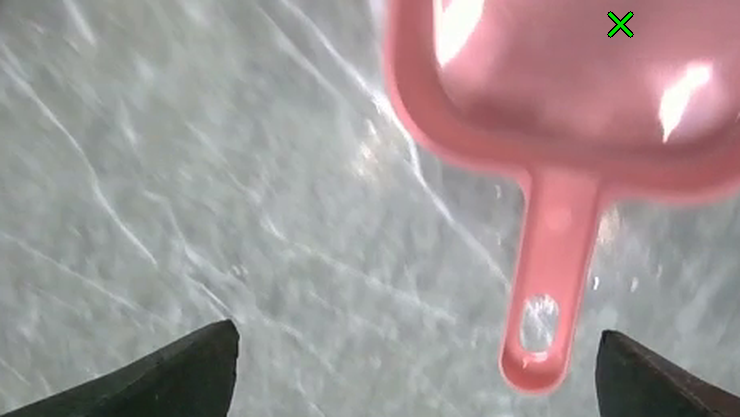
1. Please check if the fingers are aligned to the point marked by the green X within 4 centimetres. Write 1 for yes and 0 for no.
0
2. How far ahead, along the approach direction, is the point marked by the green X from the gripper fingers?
approx. 12.6 centimetres
